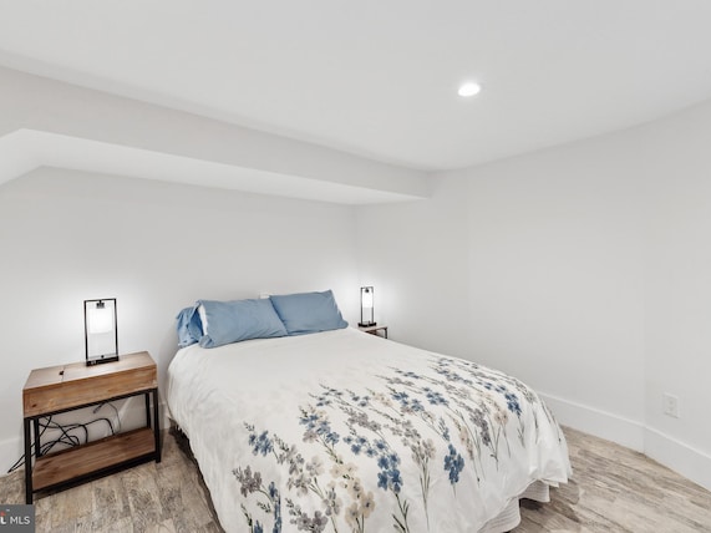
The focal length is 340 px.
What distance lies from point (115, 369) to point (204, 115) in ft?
5.70

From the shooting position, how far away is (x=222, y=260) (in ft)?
10.3

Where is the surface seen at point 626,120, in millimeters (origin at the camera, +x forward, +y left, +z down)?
(2301, -1782, -962)

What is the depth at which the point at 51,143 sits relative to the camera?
1808 mm

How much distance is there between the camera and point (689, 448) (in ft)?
7.09

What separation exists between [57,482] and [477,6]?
10.5 feet

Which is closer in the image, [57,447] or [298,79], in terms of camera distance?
[298,79]

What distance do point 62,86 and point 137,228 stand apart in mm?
1209

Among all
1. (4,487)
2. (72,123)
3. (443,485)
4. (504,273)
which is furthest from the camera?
(504,273)

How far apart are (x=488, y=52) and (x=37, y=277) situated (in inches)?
119

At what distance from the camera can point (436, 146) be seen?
8.99 ft

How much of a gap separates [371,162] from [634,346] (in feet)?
7.99

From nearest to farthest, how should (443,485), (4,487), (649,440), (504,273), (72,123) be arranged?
(443,485) → (72,123) → (4,487) → (649,440) → (504,273)

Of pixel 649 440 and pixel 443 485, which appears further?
pixel 649 440

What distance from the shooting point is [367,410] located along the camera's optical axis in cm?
160

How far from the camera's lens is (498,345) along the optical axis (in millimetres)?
3210

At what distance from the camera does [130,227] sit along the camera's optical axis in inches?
104

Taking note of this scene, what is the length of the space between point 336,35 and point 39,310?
2.59m

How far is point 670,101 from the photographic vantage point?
204cm

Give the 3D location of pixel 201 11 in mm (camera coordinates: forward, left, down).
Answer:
(1235, 564, -927)

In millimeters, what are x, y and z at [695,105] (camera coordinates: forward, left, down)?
(2102, -2030, -964)

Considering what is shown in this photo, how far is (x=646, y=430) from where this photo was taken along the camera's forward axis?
241 cm

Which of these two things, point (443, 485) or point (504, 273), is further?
point (504, 273)
